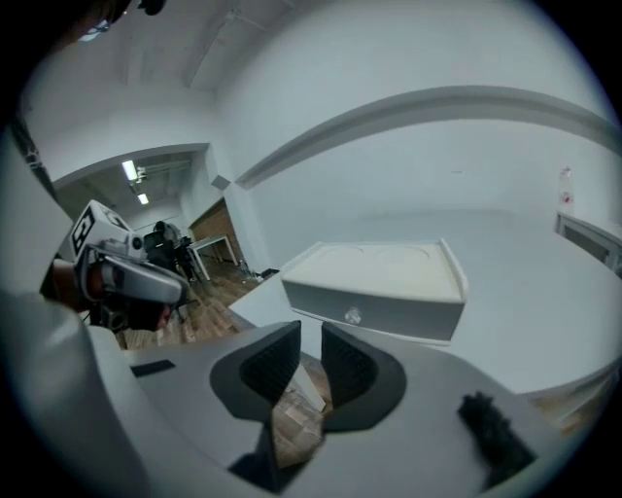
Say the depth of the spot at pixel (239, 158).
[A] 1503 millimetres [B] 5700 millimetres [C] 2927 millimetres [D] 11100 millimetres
A

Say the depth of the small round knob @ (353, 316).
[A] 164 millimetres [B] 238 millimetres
A

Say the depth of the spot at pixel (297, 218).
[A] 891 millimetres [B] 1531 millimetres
B

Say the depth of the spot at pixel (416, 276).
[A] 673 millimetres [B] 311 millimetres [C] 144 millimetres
C

